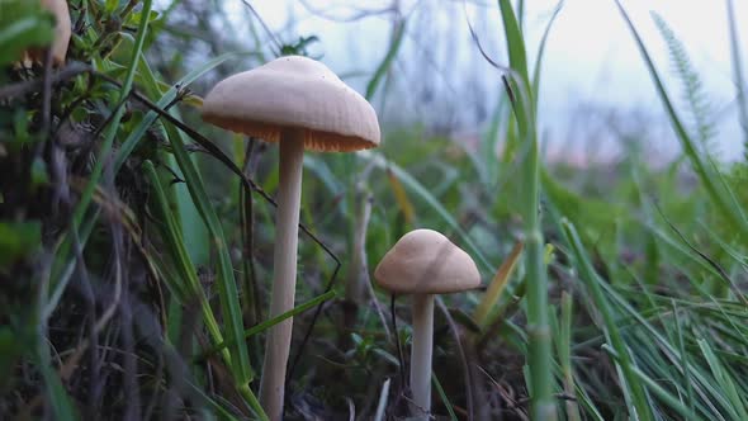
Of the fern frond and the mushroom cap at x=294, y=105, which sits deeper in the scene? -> the fern frond
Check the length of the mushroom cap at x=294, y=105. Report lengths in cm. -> ~3.9 cm
